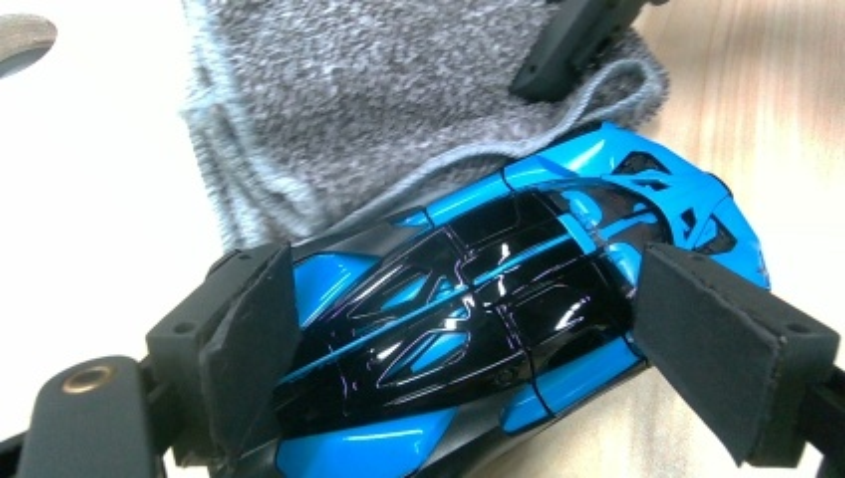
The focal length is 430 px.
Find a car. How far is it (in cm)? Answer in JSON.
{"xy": [465, 301], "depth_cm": 10.1}
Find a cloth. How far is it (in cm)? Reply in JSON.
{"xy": [353, 112], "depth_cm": 12.8}
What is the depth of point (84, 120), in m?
0.170
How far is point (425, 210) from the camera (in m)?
0.120
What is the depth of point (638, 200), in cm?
12.0
